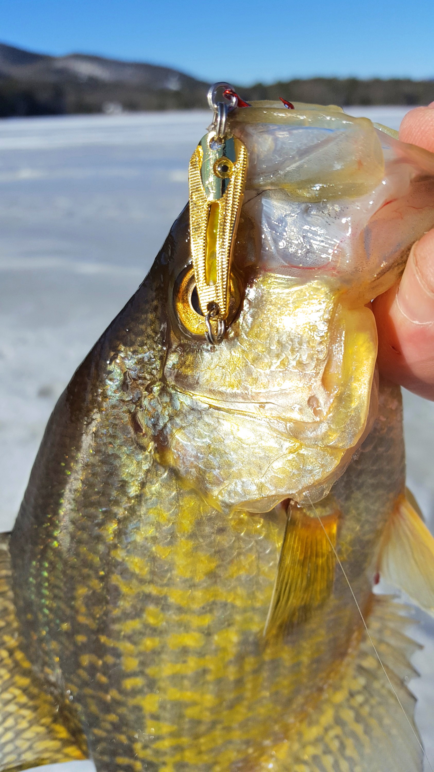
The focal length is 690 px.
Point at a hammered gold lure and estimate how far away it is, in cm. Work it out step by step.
Location: (216, 214)
Edges: (211, 341), (221, 84)
Apparent size = √((221 - 211)² + (341 - 84)²) = 257 px
Physical size ≈ 4.5 cm
Depth = focal length · physical size / apparent size = 690 · 4.5 / 257 = 12.1 cm
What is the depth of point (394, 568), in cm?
16.8
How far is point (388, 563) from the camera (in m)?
0.169
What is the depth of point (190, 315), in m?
0.131
